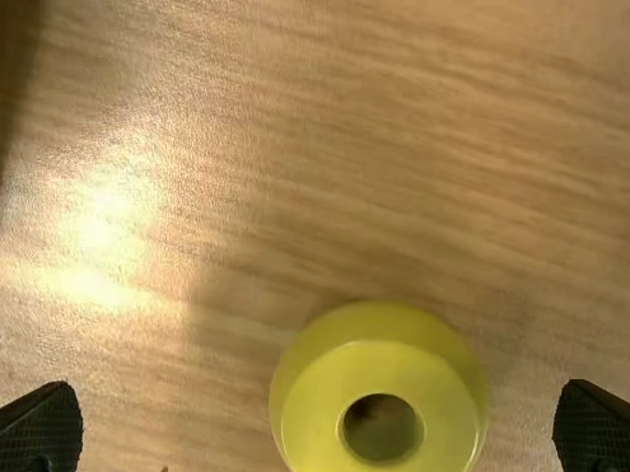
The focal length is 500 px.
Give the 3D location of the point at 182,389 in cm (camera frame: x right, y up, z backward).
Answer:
(-3.4, -4.0, -12.9)

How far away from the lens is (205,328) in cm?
12.5

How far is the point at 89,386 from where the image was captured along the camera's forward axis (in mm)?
130

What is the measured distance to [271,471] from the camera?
13.3cm

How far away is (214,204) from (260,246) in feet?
0.048

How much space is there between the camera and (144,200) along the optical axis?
118 millimetres

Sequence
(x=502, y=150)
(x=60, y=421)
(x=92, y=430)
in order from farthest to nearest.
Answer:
(x=92, y=430) > (x=502, y=150) > (x=60, y=421)

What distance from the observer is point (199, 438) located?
132mm

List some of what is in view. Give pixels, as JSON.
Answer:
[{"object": "yellow ring", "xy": [379, 410]}]

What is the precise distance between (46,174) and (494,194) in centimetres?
10.6

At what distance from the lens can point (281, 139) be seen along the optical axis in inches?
4.46

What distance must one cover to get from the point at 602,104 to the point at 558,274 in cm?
3.9

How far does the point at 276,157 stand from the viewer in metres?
0.114

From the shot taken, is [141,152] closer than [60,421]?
No

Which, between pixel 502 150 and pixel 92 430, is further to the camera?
pixel 92 430

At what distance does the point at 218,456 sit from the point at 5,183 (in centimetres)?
8.8

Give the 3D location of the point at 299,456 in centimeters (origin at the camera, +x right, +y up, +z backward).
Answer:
(-0.3, -4.8, -10.8)

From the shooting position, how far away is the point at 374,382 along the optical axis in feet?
0.337
